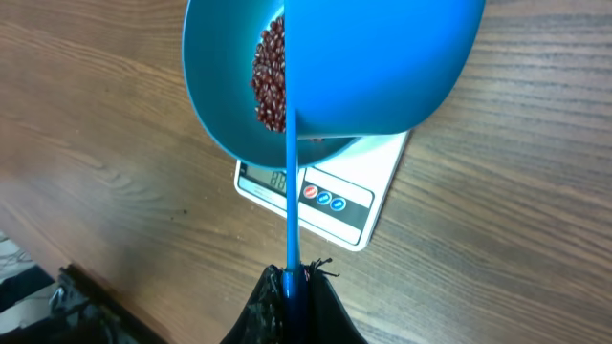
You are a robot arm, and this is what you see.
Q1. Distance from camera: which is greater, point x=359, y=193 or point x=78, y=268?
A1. I think point x=78, y=268.

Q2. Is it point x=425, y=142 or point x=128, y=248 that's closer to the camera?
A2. Point x=425, y=142 is in front.

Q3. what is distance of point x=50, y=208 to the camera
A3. Looks like 55.6 centimetres.

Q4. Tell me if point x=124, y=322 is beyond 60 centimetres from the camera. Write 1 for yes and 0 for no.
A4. 0

